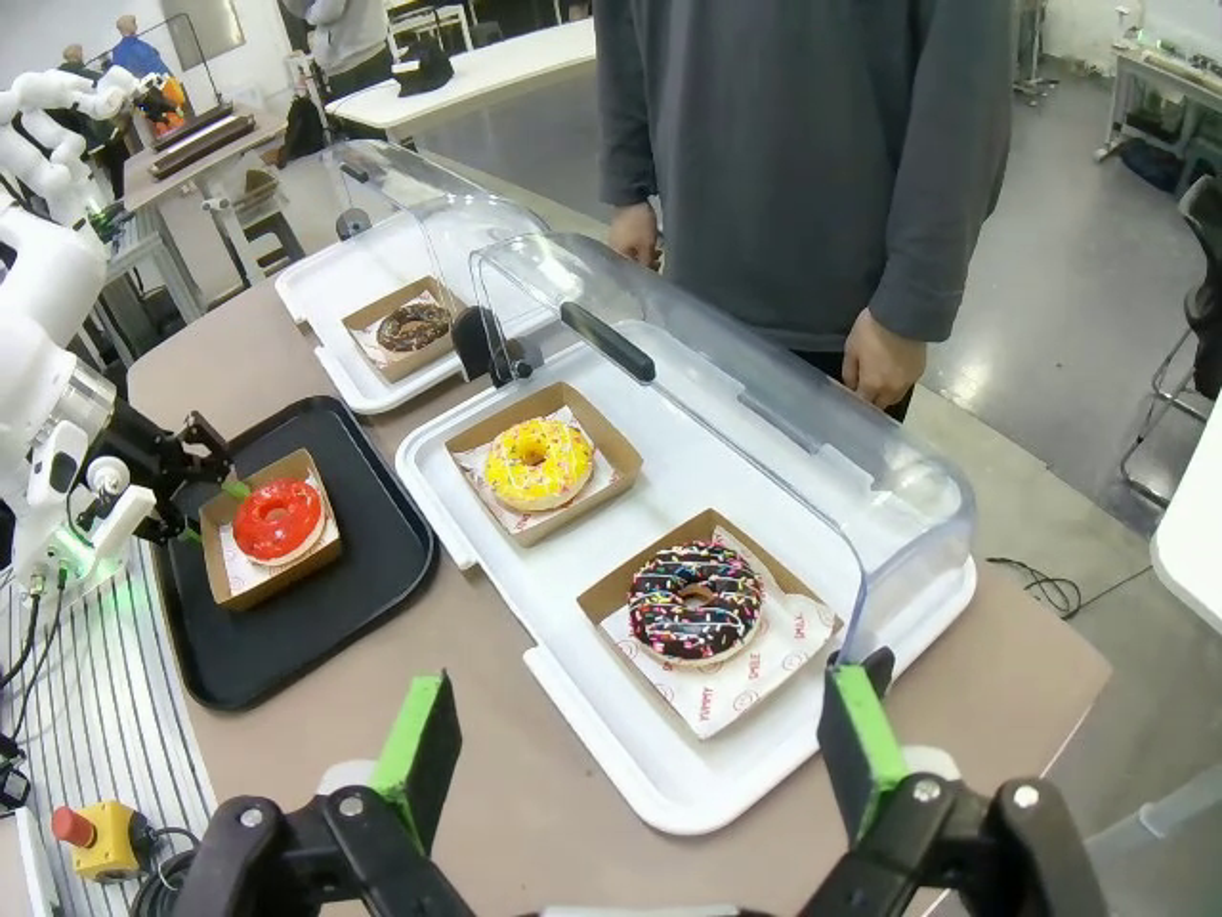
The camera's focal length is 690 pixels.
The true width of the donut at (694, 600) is 9.1 cm.
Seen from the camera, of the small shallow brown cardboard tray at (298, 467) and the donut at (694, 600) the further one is the small shallow brown cardboard tray.
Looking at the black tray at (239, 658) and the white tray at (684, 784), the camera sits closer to the white tray.
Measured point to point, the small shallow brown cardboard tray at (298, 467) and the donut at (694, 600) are 43.0 cm apart.
